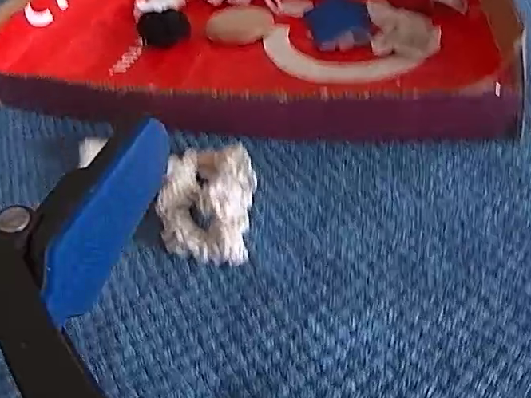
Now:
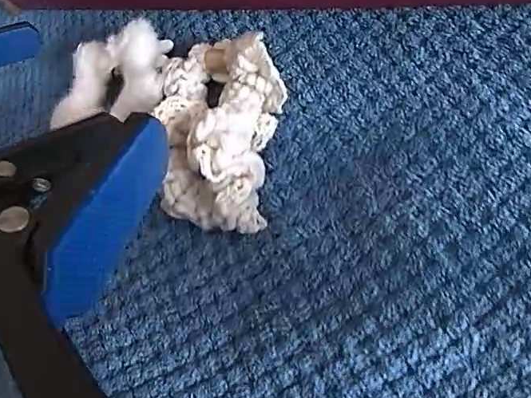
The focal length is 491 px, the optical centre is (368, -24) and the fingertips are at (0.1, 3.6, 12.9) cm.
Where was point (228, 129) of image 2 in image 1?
[229, 193]
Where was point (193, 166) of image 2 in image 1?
[205, 213]
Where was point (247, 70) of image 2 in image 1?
[232, 166]
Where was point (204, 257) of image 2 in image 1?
[201, 279]
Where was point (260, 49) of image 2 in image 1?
[243, 154]
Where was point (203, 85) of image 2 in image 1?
[195, 175]
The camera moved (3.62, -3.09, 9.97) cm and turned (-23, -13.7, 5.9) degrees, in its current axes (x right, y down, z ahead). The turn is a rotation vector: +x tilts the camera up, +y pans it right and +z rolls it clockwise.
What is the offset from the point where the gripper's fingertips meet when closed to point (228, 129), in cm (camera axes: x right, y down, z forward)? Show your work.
Match in image 1: (229, 193)
Lens distortion: too large to triangulate
Depth by eye ≈ 13.2 cm
Right of the camera ≈ -4.0 cm
Down from the camera ≈ 4.4 cm
From the fingertips = (right, down, depth) - fingertips = (-4.0, 4.4, 13.2) - (0.1, 3.6, 12.9) = (-4.1, 0.8, 0.3) cm
Between the fingers? maybe
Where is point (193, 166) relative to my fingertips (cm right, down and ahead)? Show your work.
Match in image 1: (205, 213)
Lens distortion: too large to triangulate
Depth by eye ≈ 12.8 cm
Right of the camera ≈ -5.0 cm
Down from the camera ≈ 5.5 cm
From the fingertips = (right, down, depth) - fingertips = (-5.0, 5.5, 12.8) - (0.1, 3.6, 12.9) = (-5.1, 1.9, -0.1) cm
Between the fingers? no
